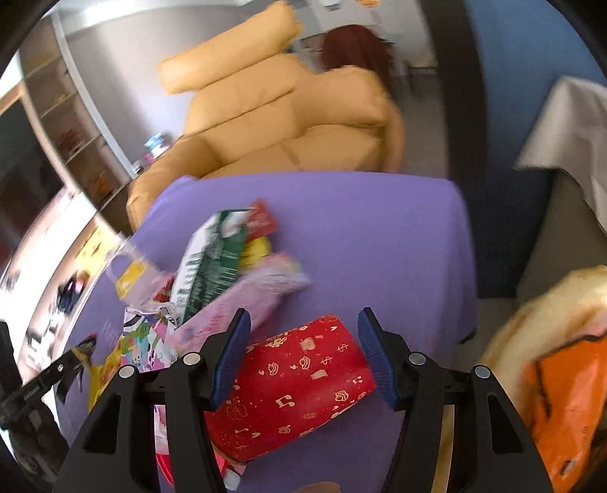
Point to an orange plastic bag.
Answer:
[565,410]

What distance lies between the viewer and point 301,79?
638mm

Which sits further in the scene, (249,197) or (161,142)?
(161,142)

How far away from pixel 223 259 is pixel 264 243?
43mm

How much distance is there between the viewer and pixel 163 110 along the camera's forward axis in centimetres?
177.5

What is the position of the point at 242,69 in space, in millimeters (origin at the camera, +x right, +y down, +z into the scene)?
(-249, -754, 708)

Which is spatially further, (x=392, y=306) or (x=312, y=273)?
(x=312, y=273)

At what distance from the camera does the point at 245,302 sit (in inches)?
6.17

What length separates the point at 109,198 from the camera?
4.278 ft

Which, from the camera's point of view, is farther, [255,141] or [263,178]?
[255,141]

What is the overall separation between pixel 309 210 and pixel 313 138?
32.2 centimetres

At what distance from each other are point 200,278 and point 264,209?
0.333ft

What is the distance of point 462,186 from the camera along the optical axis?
0.55 m

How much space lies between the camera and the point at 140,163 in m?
1.58

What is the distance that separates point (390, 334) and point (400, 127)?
488 mm

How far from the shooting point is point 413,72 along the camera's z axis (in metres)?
2.04

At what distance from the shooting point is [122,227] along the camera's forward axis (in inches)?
58.26

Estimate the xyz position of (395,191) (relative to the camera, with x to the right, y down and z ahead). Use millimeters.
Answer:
(97, -68, 229)
